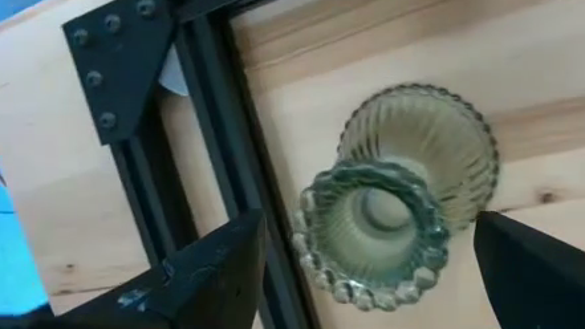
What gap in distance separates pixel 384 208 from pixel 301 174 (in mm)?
75

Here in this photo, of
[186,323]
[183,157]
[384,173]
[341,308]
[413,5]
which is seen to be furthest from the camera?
[183,157]

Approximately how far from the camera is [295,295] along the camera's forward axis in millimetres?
199

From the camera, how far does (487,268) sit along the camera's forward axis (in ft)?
0.31

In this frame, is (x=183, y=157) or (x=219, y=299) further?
(x=183, y=157)

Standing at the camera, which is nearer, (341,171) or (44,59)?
(341,171)

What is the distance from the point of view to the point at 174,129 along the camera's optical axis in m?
0.21

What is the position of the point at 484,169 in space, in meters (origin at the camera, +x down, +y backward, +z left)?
(0.002, -0.153, -0.071)

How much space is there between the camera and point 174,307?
63mm

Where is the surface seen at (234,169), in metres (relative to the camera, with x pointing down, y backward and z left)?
(0.002, -0.201, 0.026)

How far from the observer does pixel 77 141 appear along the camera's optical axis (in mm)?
236

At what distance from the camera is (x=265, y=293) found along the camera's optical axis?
20.4cm

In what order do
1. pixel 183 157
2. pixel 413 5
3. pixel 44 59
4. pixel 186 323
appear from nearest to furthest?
pixel 186 323 → pixel 413 5 → pixel 183 157 → pixel 44 59

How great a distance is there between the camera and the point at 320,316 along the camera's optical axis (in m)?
0.20

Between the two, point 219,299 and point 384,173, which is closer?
point 219,299

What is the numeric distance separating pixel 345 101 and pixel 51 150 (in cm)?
16.5

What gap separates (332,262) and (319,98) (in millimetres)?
84

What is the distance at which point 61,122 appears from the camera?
239mm

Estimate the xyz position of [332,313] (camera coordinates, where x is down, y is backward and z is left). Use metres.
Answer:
(0.068, -0.195, -0.019)

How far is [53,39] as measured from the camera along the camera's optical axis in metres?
0.24

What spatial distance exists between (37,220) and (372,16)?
0.21 meters

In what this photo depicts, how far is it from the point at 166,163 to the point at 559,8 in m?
0.18

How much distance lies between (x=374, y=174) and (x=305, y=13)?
9.7 centimetres
